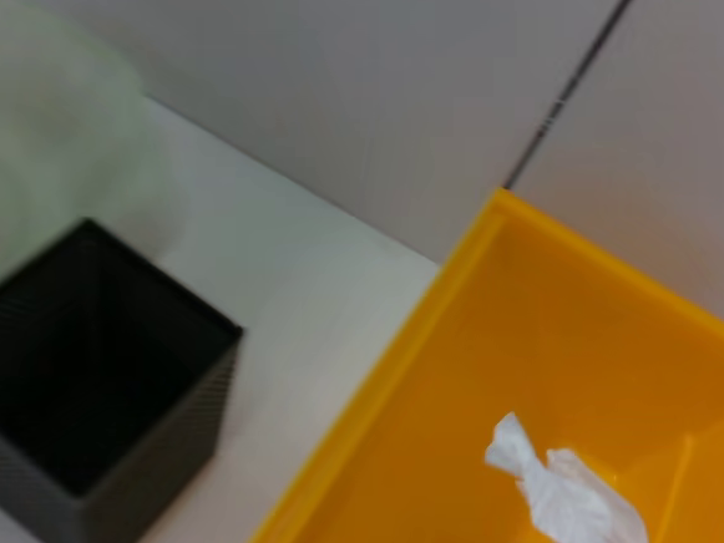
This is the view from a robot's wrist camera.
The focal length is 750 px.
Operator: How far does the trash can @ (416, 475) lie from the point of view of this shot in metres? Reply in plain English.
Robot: The estimated depth of the trash can @ (416, 475) from the camera is 0.354 m.
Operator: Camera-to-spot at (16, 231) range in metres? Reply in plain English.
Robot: In this image, the depth of the spot at (16, 231) is roughly 0.378 m.
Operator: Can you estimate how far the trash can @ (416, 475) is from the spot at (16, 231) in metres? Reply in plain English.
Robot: As the crow flies, the spot at (16, 231) to the trash can @ (416, 475) is 0.229 m.
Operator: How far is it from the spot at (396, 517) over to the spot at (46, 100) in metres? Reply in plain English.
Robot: The actual distance between the spot at (396, 517) and the spot at (46, 100) is close to 0.276 m.
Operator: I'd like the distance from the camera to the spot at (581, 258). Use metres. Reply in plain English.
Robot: The camera is separated from the spot at (581, 258) by 0.329 m.
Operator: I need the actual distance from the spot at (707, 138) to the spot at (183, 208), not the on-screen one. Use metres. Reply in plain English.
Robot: The estimated distance from the spot at (183, 208) to the spot at (707, 138) is 0.258 m.
